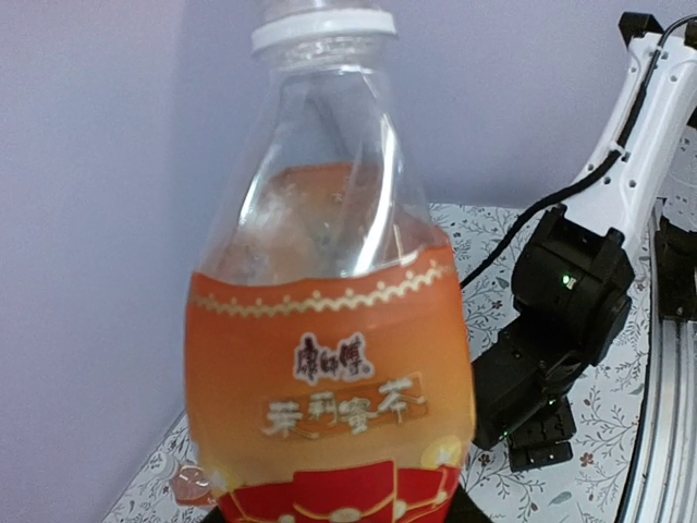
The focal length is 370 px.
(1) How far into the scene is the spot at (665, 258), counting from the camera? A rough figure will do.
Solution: 46 cm
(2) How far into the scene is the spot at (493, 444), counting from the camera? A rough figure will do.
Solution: 22 cm
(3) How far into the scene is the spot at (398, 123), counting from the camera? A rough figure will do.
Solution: 82 cm
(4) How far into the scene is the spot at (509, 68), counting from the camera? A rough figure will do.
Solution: 59 cm
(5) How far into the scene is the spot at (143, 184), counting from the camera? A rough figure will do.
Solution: 57 cm
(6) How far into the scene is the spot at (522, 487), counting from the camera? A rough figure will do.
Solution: 35 cm
